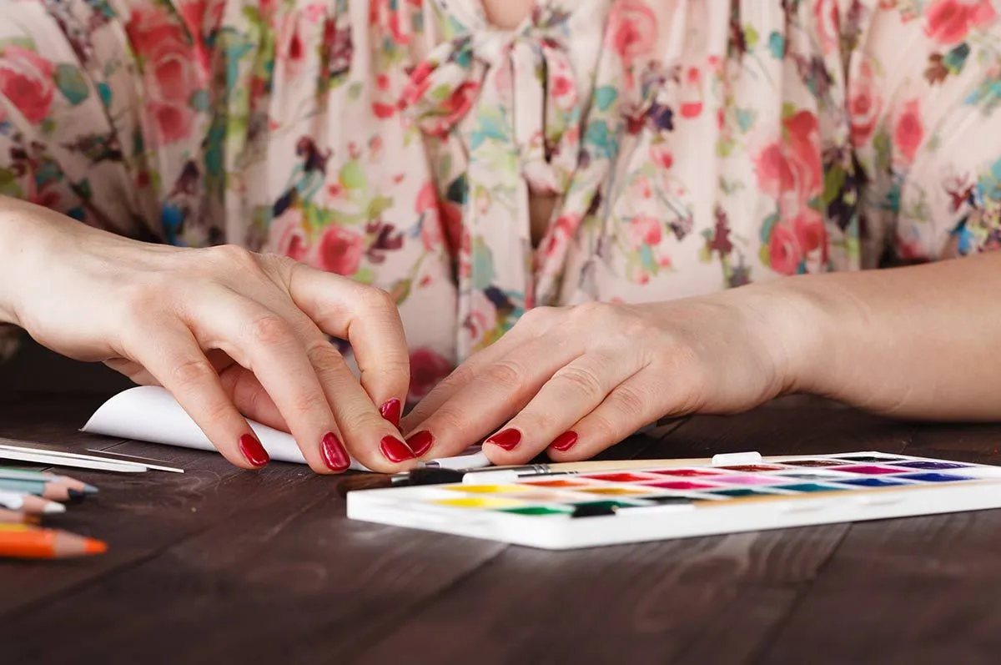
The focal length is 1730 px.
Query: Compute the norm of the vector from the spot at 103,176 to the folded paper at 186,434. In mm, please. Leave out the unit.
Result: 399
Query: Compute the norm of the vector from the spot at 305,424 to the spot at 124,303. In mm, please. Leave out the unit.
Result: 105
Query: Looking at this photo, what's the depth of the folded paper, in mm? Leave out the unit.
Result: 736
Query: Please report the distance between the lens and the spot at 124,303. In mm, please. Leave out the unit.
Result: 730
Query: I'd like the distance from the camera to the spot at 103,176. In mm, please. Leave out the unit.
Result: 1090
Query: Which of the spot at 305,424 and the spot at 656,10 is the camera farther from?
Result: spot at 656,10
